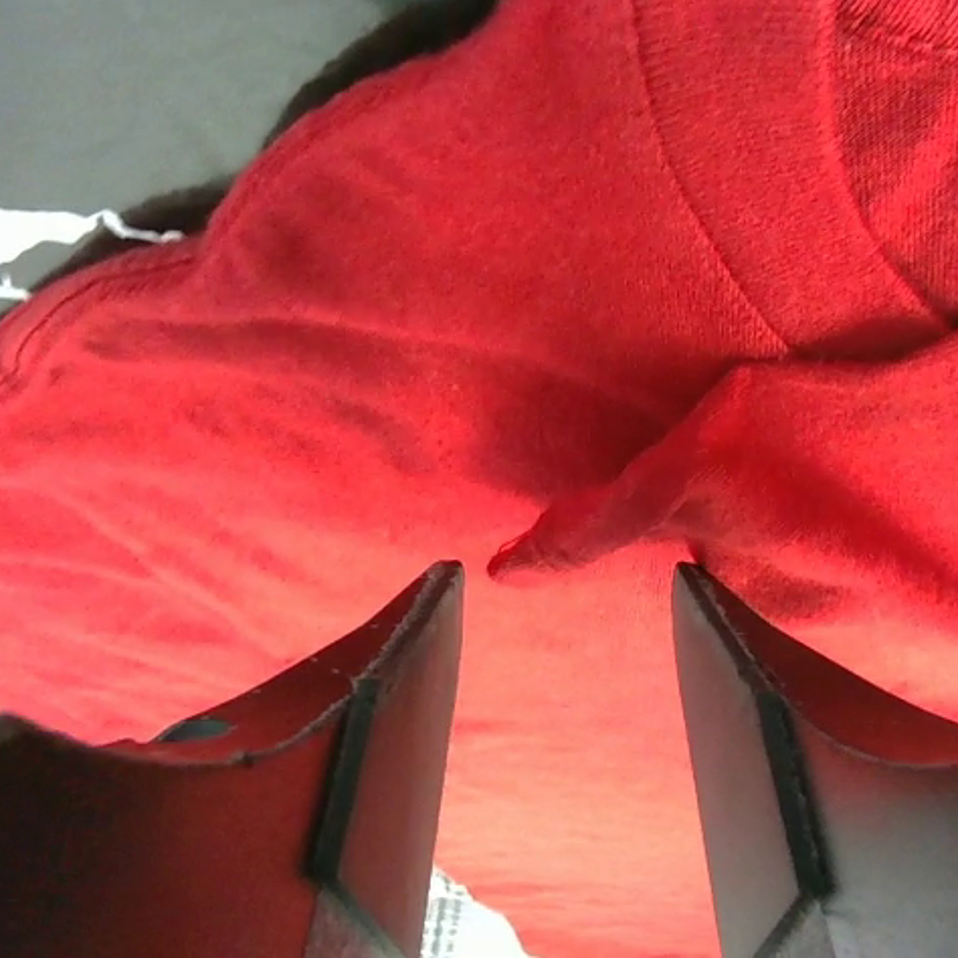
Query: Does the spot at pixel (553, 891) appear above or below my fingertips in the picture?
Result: below
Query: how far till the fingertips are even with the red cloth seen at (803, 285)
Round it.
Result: 1 centimetre
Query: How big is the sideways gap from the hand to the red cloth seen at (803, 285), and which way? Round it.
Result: right by 3 centimetres
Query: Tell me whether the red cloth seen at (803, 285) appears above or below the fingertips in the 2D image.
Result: above
